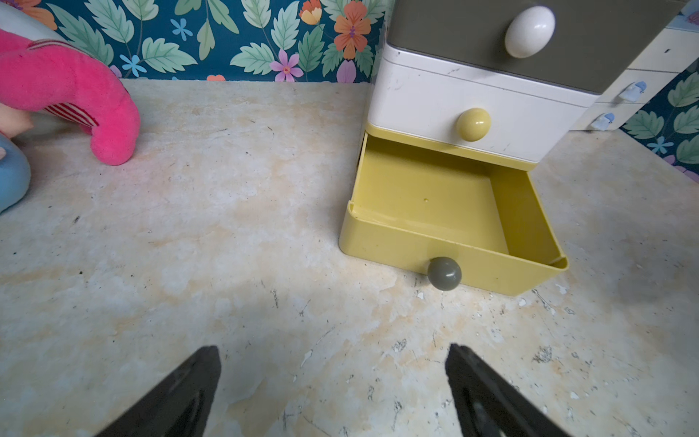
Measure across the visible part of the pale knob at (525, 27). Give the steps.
True size: about 2.9 cm
Edges: (515, 17), (544, 46)
Size in the image = sqrt((544 - 515)^2 + (46 - 17)^2) = 41 px
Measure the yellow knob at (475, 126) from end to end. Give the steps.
True size: about 2.8 cm
Edges: (467, 110), (481, 138)
Size in the image = sqrt((481 - 467)^2 + (138 - 110)^2) = 31 px
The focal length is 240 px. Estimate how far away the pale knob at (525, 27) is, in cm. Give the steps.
Depth = focal length * true size / size in the image = 240 * 2.9 / 41 = 17.0 cm
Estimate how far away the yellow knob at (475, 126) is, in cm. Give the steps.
Depth = focal length * true size / size in the image = 240 * 2.8 / 31 = 21.7 cm
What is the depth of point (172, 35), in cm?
39.8
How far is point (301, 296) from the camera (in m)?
0.226
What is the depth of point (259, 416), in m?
0.172
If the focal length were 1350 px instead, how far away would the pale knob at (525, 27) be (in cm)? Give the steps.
Depth = focal length * true size / size in the image = 1350 * 2.9 / 41 = 95.5 cm
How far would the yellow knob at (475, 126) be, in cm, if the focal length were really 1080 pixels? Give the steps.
Depth = focal length * true size / size in the image = 1080 * 2.8 / 31 = 97.5 cm
